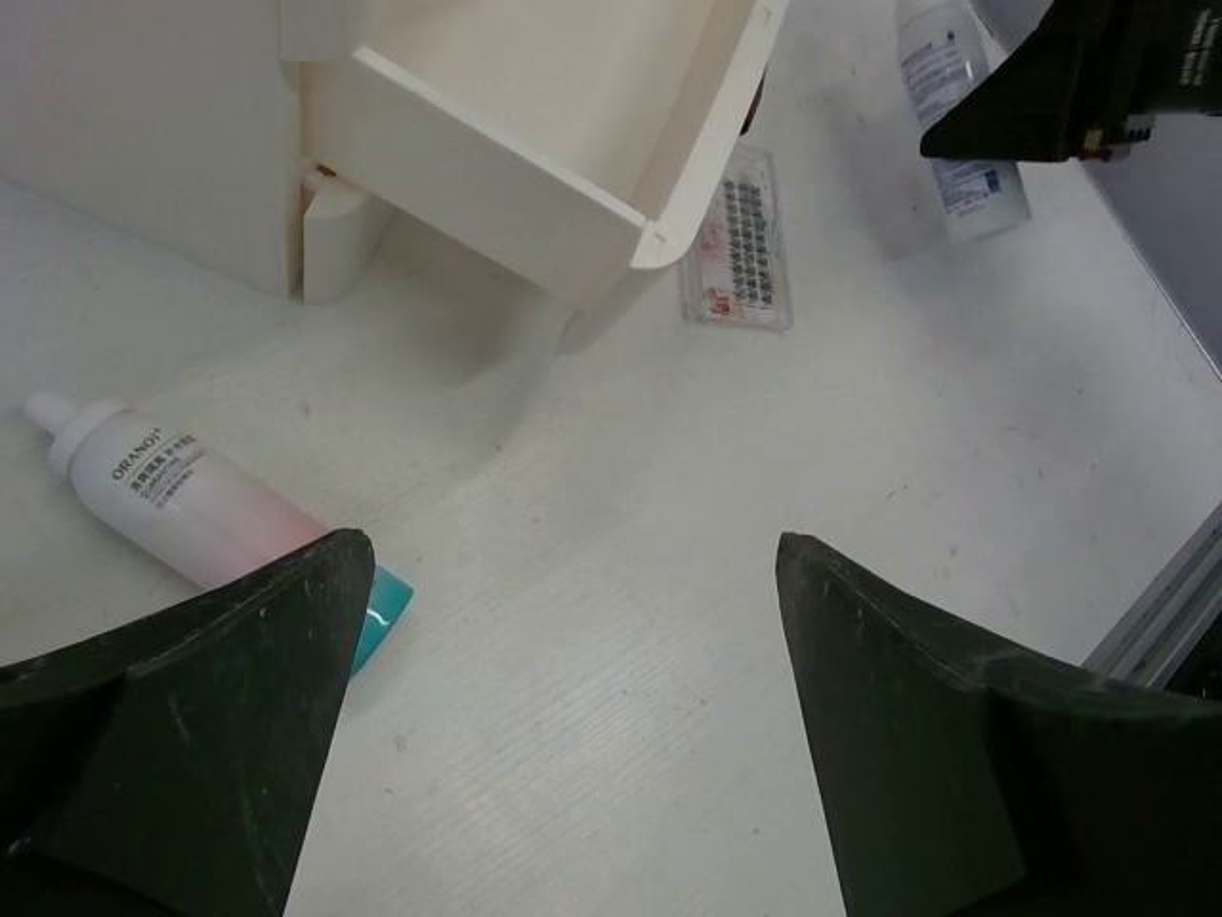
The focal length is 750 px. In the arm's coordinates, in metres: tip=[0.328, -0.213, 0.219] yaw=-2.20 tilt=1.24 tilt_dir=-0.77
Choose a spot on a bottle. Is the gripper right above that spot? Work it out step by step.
Bottle: at (205, 516)
Going straight down, the gripper lands at: (420, 642)
Error right in the image ≈ -0.086 m
Error up in the image ≈ 0.037 m
Image right, in the arm's axes = (cos(yaw), sin(yaw)) = (cos(-2.20), sin(-2.20)) = (-0.589, -0.808)
Image up, in the arm's axes = (-sin(yaw), cos(yaw)) = (0.808, -0.589)
Move = error right × image right + error up × image up = -0.086 × (-0.589, -0.808) + 0.037 × (0.808, -0.589) = (0.081, 0.048) m
Goal = tip + move = (0.328, -0.213) + (0.081, 0.048) = (0.409, -0.165) m
Distance to move = √(0.081² + 0.048²) = 0.094 m
Lined up (within 0.02 m)? 0.094 ≥ 0.02, so no
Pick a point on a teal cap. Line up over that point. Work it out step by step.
Teal cap: at (392, 593)
Going straight down, the gripper lands at: (420, 642)
Error right in the image ≈ -0.018 m
Error up in the image ≈ 0.014 m
Image right, in the arm's axes = (cos(yaw), sin(yaw)) = (cos(-2.20), sin(-2.20)) = (-0.589, -0.808)
Image up, in the arm's axes = (-sin(yaw), cos(yaw)) = (0.808, -0.589)
Move = error right × image right + error up × image up = -0.018 × (-0.589, -0.808) + 0.014 × (0.808, -0.589) = (0.022, 0.006) m
Goal = tip + move = (0.328, -0.213) + (0.022, 0.006) = (0.350, -0.207) m
Distance to move = √(0.022² + 0.006²) = 0.023 m
Lined up before the move (within 0.02 m)? 0.023 ≥ 0.02, so no
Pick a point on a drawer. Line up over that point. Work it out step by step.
Drawer: at (558, 132)
Going straight down, the gripper lands at: (420, 642)
Error right in the image ≈ 0.027 m
Error up in the image ≈ 0.202 m
Image right, in the arm's axes = (cos(yaw), sin(yaw)) = (cos(-2.20), sin(-2.20)) = (-0.589, -0.808)
Image up, in the arm's axes = (-sin(yaw), cos(yaw)) = (0.808, -0.589)
Move = error right × image right + error up × image up = 0.027 × (-0.589, -0.808) + 0.202 × (0.808, -0.589) = (0.147, -0.141) m
Goal = tip + move = (0.328, -0.213) + (0.147, -0.141) = (0.475, -0.354) m
Distance to move = √(0.147² + (-0.141)²) = 0.204 m
Lined up before the move (within 0.02 m)? 0.204 ≥ 0.02, so no
